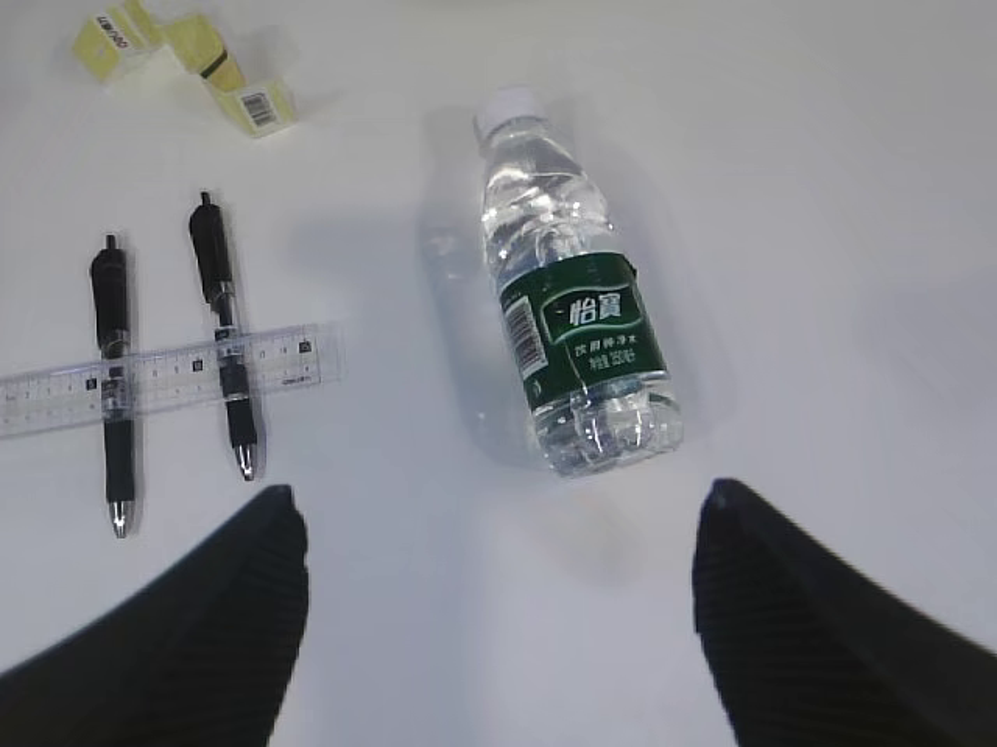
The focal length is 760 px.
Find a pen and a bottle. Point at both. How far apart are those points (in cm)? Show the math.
Pen: pixel (206, 221), depth ≈ 37.7 cm
Bottle: pixel (597, 382), depth ≈ 29.6 cm
Difference in the image plane ≈ 19.7 cm
Depth difference = 37.7 - 29.6 = 8.1 cm
Straight-line distance = sqrt(difference in the image plane^2 + depth difference^2) = sqrt(19.7^2 + 8.1^2) = 21.3 cm
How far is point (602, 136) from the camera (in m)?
0.388
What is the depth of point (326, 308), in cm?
37.2
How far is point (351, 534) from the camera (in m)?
0.343
